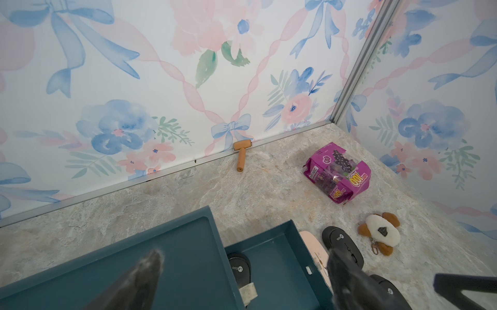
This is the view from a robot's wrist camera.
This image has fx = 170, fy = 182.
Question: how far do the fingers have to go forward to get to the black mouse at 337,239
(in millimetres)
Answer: 213 mm

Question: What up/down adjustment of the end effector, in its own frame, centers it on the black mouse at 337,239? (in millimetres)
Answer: down by 248 mm

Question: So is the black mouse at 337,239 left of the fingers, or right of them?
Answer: right

